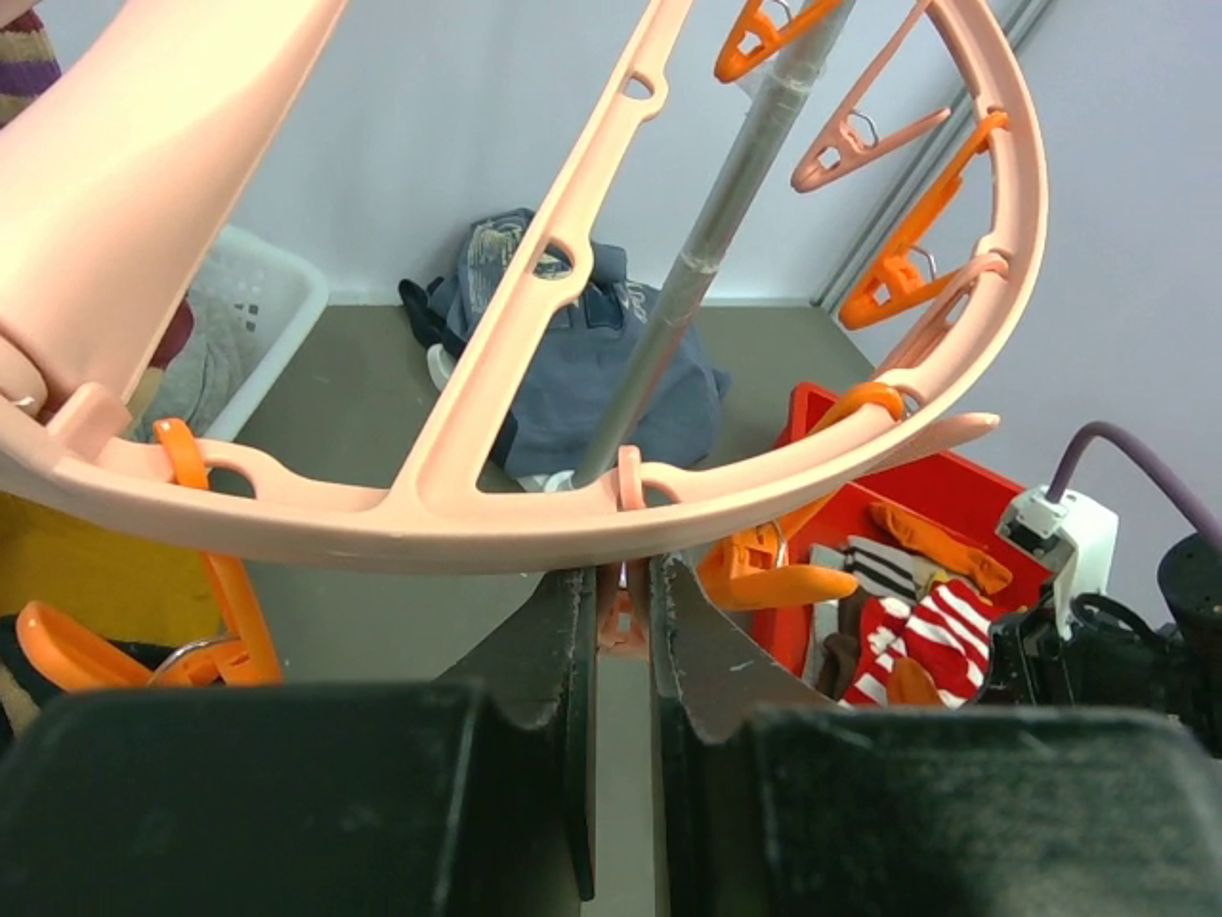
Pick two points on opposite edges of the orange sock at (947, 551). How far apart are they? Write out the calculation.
True size ≈ 14.8 cm
Opposite edges: (869, 507), (1007, 585)
Size in pixels = √((1007 - 869)² + (585 - 507)²) = 159 px
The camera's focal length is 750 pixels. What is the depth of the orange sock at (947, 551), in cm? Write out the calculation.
Depth = focal length · true size / size in pixels = 750 · 14.8 / 159 = 69.8 cm
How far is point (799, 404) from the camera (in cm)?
68.8
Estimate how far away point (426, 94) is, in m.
0.579
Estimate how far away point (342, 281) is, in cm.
67.1
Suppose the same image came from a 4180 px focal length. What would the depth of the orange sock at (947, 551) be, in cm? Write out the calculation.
Depth = focal length · true size / size in pixels = 4180 · 14.8 / 159 = 389.1 cm
